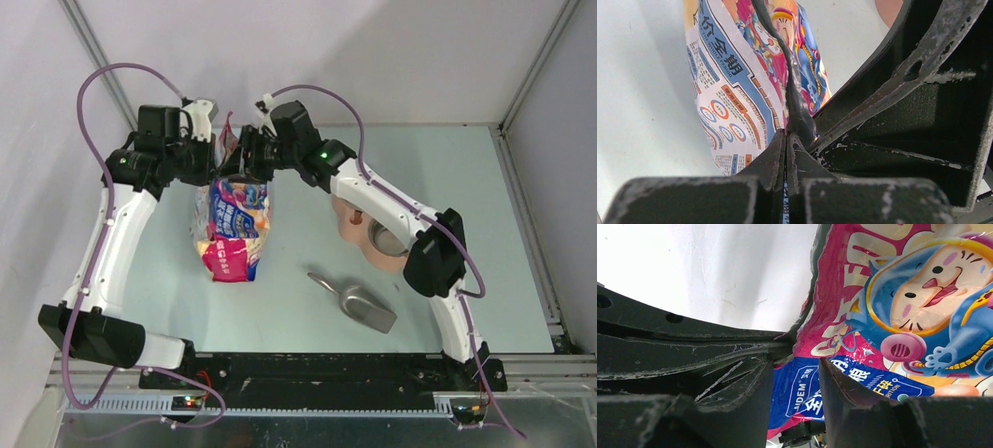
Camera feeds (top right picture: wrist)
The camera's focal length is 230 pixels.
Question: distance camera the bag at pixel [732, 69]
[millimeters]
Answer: Somewhere near 179 mm.

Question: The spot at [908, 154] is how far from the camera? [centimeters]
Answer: It's 10.9 cm away.

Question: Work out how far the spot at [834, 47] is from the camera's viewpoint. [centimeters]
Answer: I'd say 43.0 cm.

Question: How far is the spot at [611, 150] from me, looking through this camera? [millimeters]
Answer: The spot at [611, 150] sits about 393 mm away.

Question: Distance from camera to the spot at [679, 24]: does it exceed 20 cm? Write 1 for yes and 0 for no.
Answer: 1

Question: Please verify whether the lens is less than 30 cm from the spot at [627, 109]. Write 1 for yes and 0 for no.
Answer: 0

